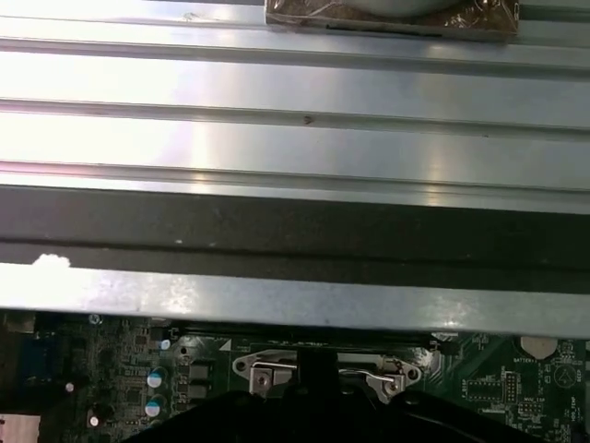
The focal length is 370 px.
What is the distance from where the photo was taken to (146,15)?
23.5 cm

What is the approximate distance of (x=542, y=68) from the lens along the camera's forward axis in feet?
0.78

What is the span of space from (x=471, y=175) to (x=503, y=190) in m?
0.02

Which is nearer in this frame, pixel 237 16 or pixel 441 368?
pixel 441 368

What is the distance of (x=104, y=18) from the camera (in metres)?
0.23

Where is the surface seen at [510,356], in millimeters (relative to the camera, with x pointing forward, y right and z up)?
(200, 120, -72)

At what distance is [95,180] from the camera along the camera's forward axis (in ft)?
0.75

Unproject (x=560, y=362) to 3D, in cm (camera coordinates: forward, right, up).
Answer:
(20.0, 14.8, -7.5)

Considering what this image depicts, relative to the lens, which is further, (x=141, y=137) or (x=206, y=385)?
(x=141, y=137)

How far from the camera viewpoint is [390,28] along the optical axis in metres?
0.23

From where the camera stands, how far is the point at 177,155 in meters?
0.23

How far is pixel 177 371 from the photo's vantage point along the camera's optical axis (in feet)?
0.65

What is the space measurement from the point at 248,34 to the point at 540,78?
193 mm

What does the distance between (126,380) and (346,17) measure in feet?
0.82

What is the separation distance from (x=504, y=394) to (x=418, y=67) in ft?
0.66

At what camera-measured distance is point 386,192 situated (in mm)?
232

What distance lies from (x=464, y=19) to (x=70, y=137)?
10.19 inches

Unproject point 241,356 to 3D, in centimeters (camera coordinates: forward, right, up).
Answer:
(19.9, -2.8, -7.1)

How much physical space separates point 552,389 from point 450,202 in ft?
0.39

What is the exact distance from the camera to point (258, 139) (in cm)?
23.3

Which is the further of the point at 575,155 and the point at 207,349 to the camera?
the point at 575,155
